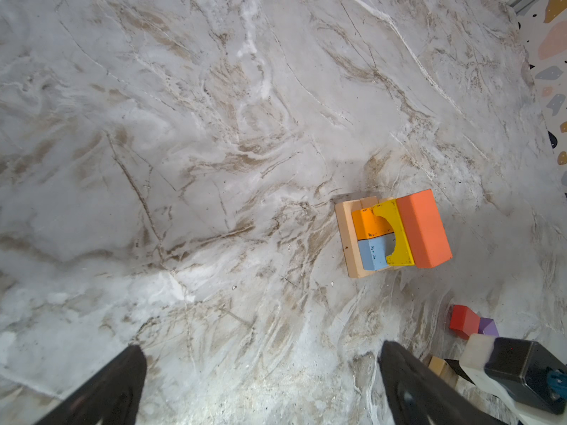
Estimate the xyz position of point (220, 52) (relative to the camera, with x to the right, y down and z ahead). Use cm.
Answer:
(-6.4, -15.0, 24.4)

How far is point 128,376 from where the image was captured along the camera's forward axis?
77mm

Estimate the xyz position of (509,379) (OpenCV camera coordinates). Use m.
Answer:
(0.156, 0.108, 0.175)

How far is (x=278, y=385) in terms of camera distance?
0.21 metres

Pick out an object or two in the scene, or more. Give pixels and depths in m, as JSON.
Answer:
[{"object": "yellow arch", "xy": [397, 228], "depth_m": 0.226}, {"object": "orange block", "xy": [368, 222], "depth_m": 0.247}, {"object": "blue block", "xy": [373, 254], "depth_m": 0.241}, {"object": "tan base slab", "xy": [348, 242], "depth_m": 0.256}]

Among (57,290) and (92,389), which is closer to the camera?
(92,389)

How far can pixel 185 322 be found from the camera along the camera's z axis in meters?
0.18

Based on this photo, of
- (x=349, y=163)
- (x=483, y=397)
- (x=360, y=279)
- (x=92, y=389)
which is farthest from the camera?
(x=483, y=397)

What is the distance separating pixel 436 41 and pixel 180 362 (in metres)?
0.55

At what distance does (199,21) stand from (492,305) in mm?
498

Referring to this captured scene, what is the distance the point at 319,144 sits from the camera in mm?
276

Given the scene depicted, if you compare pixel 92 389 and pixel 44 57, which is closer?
pixel 92 389

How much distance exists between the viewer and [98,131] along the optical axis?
0.18 m

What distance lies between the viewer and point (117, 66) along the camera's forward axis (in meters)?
0.20

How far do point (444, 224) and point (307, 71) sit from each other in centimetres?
26.1

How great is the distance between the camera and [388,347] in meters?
0.09

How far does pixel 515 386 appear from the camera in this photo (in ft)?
0.58

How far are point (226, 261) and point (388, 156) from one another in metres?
0.24
